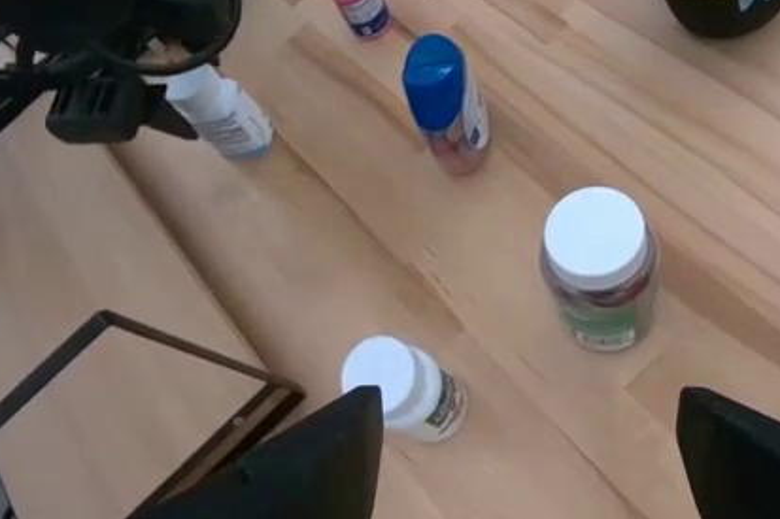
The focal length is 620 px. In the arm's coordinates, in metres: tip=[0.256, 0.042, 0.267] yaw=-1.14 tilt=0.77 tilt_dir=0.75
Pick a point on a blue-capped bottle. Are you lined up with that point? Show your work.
Blue-capped bottle: pixel (442, 93)
Going straight down, the gripper lands at: (635, 501)
Offset right in the picture ≈ -0.094 m
Offset up in the picture ≈ 0.248 m
Picture right, in the arm's axes = (cos(yaw), sin(yaw)) = (cos(-1.14), sin(-1.14)) = (0.418, -0.909)
Picture up, in the arm's axes = (-sin(yaw), cos(yaw)) = (0.909, 0.418)
Move = offset right × picture right + offset up × picture up = -0.094 × (0.418, -0.909) + 0.248 × (0.909, 0.418) = (0.186, 0.189) m
Goal = tip + move = (0.256, 0.042) + (0.186, 0.189) = (0.442, 0.231) m
Length of the move = √(0.186² + 0.189²) = 0.265 m
Lined up (within 0.02 m)? 0.265 ≥ 0.02, so no
